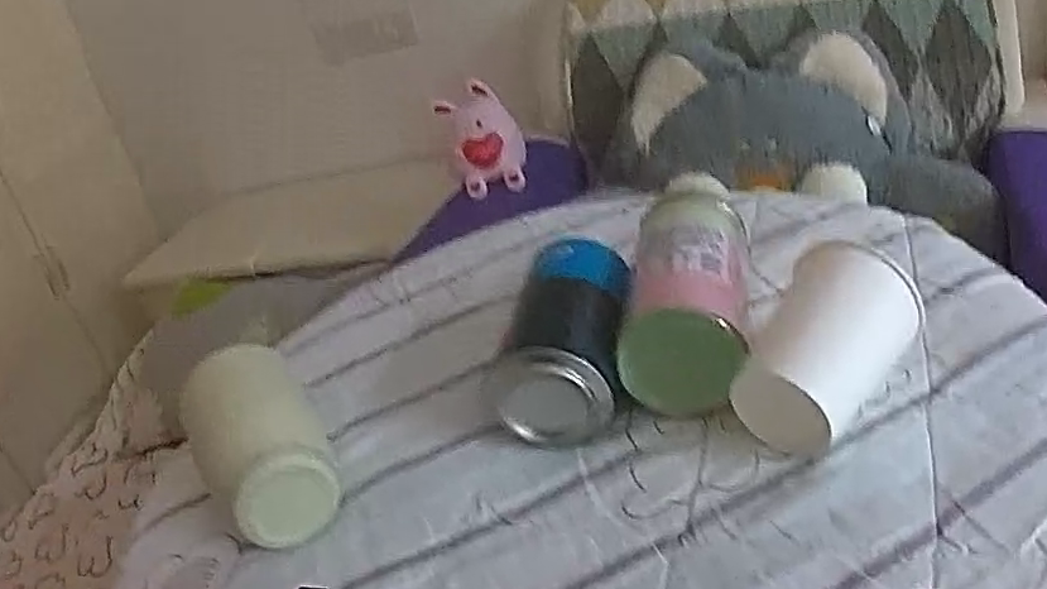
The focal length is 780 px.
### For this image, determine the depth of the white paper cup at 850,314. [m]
Roughly 0.337 meters

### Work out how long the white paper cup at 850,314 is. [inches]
Roughly 4.1 inches

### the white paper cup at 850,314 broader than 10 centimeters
No

